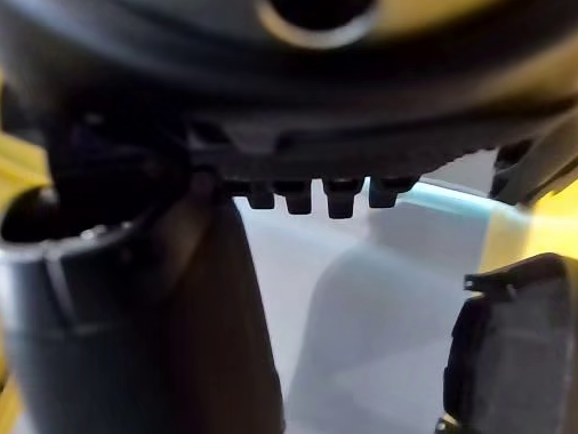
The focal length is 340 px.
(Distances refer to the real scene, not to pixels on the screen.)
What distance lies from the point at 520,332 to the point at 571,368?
4.0 cm

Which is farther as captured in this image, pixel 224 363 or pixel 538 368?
pixel 538 368

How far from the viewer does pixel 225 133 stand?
0.06m

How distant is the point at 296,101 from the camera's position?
0.184ft

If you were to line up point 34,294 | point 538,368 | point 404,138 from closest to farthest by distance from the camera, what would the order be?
point 34,294
point 404,138
point 538,368

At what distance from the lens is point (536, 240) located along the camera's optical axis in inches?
7.33

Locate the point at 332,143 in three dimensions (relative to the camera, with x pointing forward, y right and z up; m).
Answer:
(0.064, 0.008, 0.013)

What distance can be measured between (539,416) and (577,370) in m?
0.03

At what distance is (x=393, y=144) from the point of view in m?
0.07

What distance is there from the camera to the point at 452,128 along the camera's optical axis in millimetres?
63

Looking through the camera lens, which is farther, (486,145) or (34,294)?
(486,145)

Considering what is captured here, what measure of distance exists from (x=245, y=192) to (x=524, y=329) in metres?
0.14

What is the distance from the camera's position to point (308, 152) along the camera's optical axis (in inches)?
2.60

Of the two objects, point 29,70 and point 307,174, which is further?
point 307,174

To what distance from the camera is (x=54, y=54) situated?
51mm

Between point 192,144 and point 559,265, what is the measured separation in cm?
14.8

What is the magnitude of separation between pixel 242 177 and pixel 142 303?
3.4 cm

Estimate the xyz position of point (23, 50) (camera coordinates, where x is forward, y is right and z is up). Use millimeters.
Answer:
(50, -38, 24)

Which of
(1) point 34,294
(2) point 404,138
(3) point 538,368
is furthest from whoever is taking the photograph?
(3) point 538,368

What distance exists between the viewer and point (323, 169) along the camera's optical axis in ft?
0.24

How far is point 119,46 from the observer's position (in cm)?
5.1

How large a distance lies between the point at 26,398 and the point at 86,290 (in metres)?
0.02

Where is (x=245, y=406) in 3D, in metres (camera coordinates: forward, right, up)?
(0.064, -0.008, -0.036)
